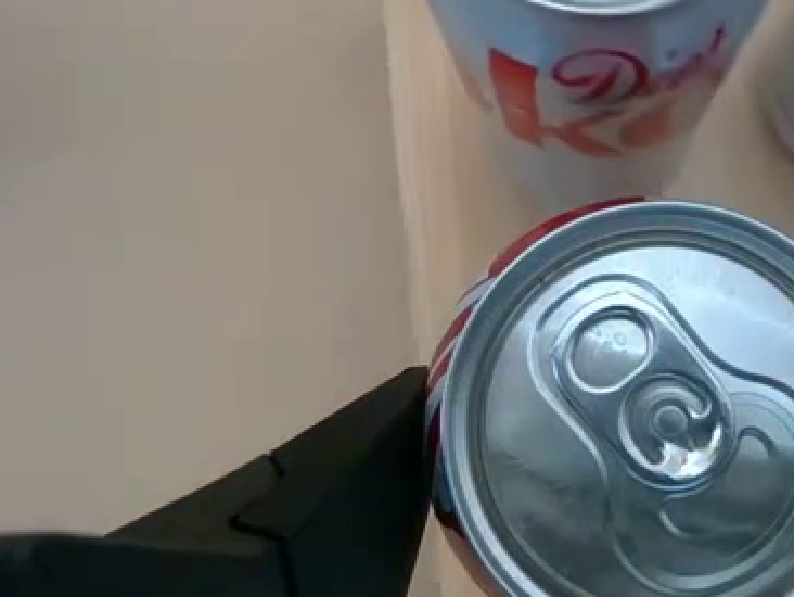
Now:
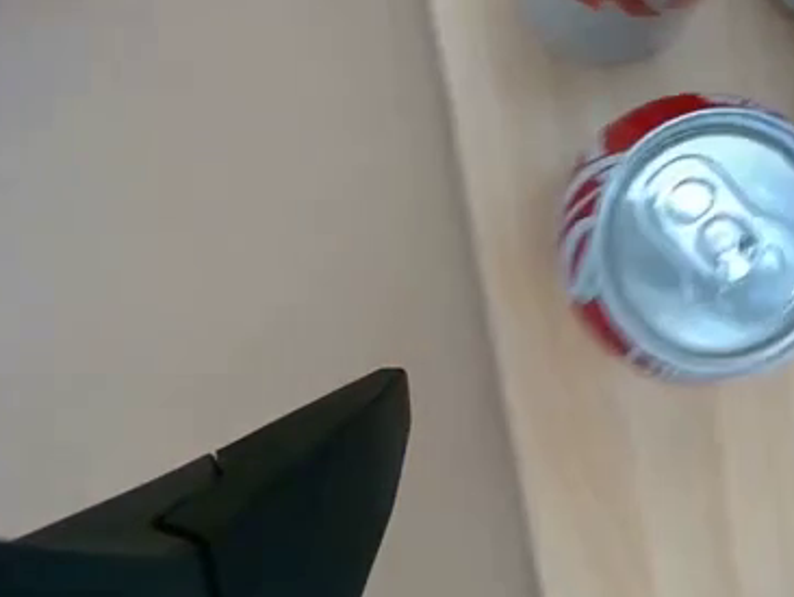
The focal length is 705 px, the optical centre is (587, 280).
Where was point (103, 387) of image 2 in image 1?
hidden
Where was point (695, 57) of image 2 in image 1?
hidden
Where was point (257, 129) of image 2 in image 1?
[216, 270]
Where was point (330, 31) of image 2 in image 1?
[307, 172]
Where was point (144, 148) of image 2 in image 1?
[95, 286]
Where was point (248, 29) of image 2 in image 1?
[222, 167]
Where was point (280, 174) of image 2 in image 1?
[234, 321]
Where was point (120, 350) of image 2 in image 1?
[26, 511]
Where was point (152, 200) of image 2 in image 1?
[94, 342]
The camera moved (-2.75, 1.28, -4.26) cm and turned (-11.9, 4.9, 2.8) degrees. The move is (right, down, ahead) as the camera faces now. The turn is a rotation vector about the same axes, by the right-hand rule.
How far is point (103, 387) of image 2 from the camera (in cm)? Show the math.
Same point in image 1: hidden, so can't triangulate
Depth by eye: about 29.0 cm
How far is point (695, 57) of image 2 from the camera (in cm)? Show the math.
Same point in image 1: hidden, so can't triangulate
Depth by eye: about 25.9 cm
